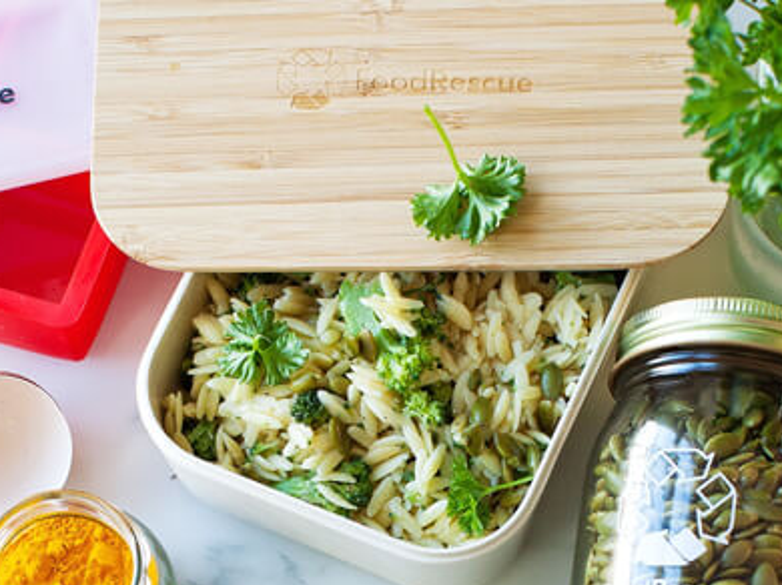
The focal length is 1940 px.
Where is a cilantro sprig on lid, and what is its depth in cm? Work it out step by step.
Location: (470, 195)
Endpoints: (418, 225), (524, 165)
Apparent size = √((524 - 418)² + (225 - 165)²) = 122 px
Actual size ≈ 3.8 cm
Distance from the camera = focal length × actual size / apparent size = 1940 × 3.8 / 122 = 60.4 cm
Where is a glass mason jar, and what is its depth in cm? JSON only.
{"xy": [714, 551], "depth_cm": 57.1}
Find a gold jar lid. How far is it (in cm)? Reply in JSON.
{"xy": [740, 335], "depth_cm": 57.4}
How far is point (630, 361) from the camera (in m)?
0.602
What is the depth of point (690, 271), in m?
0.688
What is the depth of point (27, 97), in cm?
68.2
